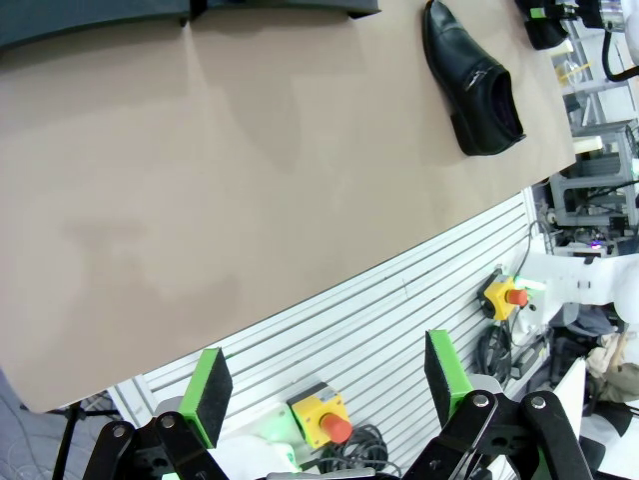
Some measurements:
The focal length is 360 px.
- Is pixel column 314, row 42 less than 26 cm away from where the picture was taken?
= no
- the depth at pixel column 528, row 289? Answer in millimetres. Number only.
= 790
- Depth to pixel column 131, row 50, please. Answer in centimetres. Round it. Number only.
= 30
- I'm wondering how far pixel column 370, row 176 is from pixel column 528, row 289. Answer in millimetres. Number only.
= 596
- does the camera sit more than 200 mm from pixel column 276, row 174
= yes
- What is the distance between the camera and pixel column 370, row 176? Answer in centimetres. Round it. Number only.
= 45
